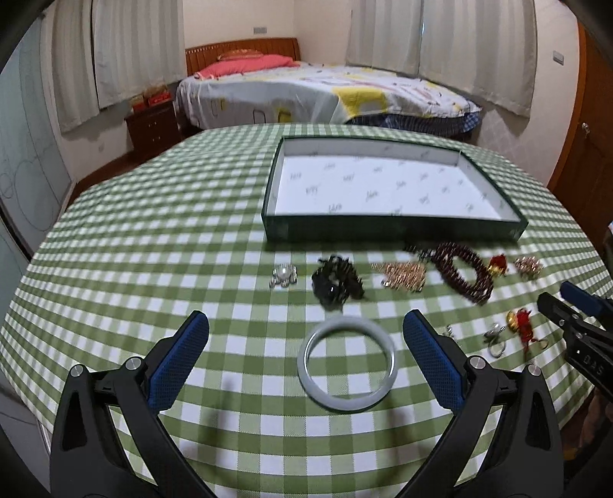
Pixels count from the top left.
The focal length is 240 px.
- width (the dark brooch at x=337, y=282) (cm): 4
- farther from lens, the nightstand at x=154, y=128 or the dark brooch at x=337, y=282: nightstand
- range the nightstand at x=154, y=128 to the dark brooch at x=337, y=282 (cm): 218
